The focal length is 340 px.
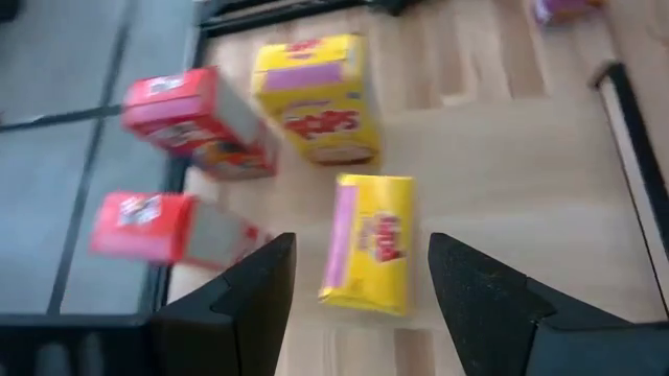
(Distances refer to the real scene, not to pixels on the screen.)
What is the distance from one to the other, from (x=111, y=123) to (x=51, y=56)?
0.89 m

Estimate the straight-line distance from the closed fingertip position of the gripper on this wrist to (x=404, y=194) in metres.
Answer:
0.08

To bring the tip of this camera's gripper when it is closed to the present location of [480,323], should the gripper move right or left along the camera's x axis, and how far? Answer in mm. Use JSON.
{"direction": "right", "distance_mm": 23}

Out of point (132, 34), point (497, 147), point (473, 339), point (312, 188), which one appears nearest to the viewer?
point (473, 339)

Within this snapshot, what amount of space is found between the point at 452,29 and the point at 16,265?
2296 mm

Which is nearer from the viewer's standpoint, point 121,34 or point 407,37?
point 407,37

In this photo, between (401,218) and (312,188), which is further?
(312,188)

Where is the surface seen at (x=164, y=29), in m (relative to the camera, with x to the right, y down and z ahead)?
(-1.017, -0.957, 1.983)

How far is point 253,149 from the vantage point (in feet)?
0.93

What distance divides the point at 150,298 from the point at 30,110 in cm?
256.4

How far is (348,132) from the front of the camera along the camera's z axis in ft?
0.86

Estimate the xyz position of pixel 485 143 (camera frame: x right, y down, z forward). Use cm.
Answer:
(12.9, -4.2, 29.3)

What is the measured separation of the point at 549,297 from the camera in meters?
0.07

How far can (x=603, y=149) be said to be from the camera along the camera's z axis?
268mm

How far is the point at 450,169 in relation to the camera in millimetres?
294

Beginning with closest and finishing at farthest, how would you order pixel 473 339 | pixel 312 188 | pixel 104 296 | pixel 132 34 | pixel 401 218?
pixel 473 339 → pixel 401 218 → pixel 312 188 → pixel 104 296 → pixel 132 34

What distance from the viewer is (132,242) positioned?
8.07 inches

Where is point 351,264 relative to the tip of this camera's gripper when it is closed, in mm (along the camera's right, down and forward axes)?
(-3, 18, 61)

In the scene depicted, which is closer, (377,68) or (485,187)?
(485,187)

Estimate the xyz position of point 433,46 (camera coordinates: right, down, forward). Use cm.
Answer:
(9.6, -14.4, 33.5)

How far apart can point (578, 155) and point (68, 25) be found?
10.036ft

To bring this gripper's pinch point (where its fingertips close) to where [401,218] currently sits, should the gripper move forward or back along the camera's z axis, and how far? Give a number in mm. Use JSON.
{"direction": "forward", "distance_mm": 67}

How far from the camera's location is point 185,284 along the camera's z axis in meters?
0.33

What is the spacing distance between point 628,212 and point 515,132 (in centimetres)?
10.1

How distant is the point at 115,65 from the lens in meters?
2.01

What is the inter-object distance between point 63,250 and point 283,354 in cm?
191.6

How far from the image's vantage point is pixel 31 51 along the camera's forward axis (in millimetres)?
2288
